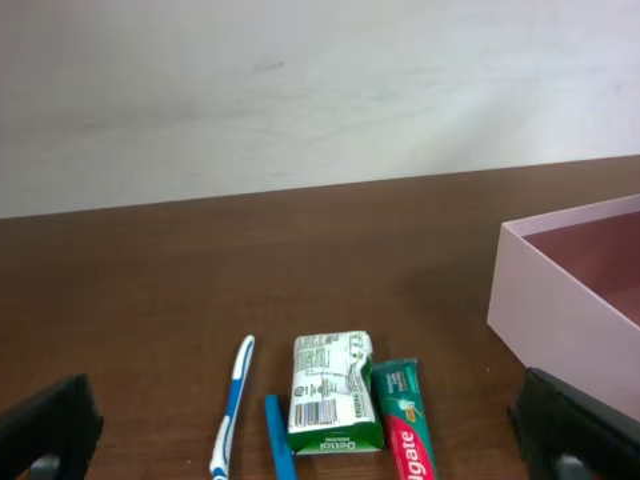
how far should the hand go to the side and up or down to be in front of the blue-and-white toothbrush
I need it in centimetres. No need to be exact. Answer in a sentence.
Shift 5 cm left and 16 cm down.
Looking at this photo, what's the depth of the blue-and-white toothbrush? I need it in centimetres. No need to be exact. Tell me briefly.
Roughly 26 cm.
